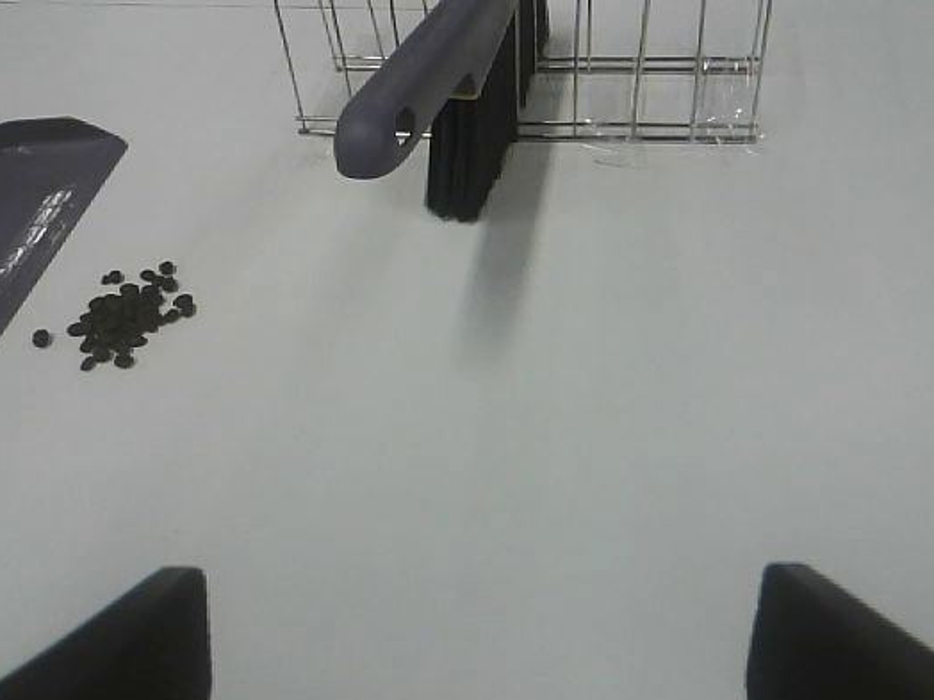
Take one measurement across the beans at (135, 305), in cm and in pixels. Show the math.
Actual size ≈ 6.6 cm
Edge pixels: (83, 350), (172, 274)
Size in pixels = √((172 − 83)² + (350 − 274)²) = 117 px
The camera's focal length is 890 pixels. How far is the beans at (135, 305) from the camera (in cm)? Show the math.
Distance = focal length × actual size / size in pixels = 890 × 6.6 / 117 = 50.2 cm
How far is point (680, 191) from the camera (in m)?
0.531
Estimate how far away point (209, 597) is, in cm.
38.2
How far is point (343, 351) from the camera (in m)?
0.467
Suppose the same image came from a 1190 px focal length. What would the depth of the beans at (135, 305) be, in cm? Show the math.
Distance = focal length × actual size / size in pixels = 1190 × 6.6 / 117 = 67.1 cm
